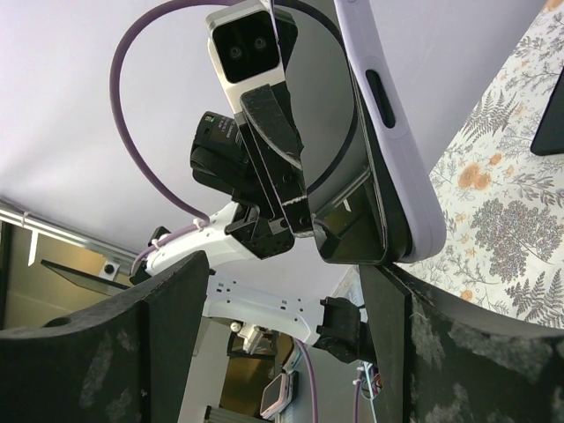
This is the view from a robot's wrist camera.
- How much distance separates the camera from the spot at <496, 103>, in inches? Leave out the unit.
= 23.2
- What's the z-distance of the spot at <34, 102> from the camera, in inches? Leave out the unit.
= 27.9
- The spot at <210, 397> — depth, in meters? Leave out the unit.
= 2.348
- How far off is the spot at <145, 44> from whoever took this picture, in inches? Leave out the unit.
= 25.7
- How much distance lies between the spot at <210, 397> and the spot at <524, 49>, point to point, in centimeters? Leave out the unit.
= 251.6
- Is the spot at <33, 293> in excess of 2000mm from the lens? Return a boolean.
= True
